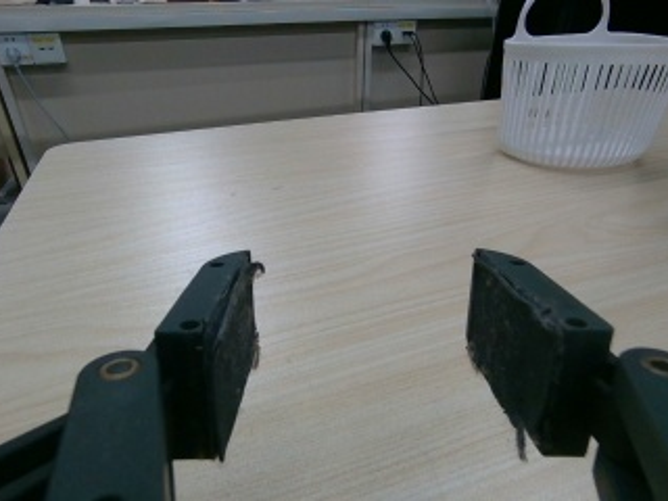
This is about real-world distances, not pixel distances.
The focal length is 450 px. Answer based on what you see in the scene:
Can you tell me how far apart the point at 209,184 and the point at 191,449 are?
311mm

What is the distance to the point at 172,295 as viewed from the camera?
0.233 metres

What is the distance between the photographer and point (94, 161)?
41.3 centimetres

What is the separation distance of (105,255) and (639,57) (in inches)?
15.70

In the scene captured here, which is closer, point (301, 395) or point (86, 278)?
point (301, 395)

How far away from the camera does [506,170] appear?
394 mm

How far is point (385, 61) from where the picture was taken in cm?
175.4

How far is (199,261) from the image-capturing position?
0.855 ft

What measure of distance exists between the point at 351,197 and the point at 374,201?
0.018 meters

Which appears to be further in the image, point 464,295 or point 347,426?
point 464,295

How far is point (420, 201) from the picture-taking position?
0.338 m

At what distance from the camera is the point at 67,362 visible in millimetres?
191

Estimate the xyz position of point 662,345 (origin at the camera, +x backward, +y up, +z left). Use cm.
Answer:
(-20.1, -4.2, -14.6)

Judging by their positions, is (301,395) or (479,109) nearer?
(301,395)

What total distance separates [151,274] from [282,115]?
5.064 feet

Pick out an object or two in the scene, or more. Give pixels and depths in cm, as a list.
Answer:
- white slotted plastic basket (595, 101): 36.2 cm

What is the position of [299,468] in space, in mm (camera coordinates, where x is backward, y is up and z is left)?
(-150, -73, 12)

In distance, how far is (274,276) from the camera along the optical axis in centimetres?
24.9
